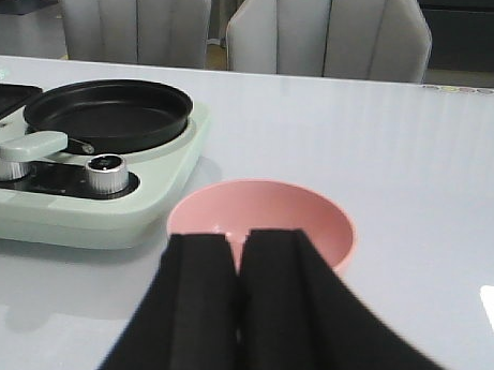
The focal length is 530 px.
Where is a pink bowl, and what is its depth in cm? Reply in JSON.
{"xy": [229, 208], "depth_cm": 42.3}
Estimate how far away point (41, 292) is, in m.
0.390
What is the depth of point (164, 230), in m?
0.458
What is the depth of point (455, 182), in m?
0.563
